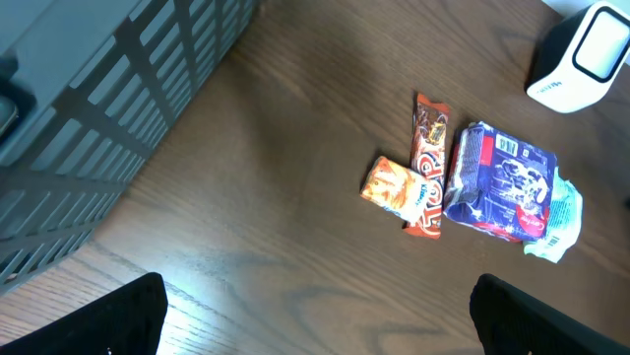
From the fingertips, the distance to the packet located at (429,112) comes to 36.1 centimeters.
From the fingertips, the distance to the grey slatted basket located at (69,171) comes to 16.3 centimeters.
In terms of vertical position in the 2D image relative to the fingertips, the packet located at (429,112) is further up.
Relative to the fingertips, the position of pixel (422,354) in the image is lower.
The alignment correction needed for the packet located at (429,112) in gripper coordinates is 14.3 centimeters to the right and 3.2 centimeters down.
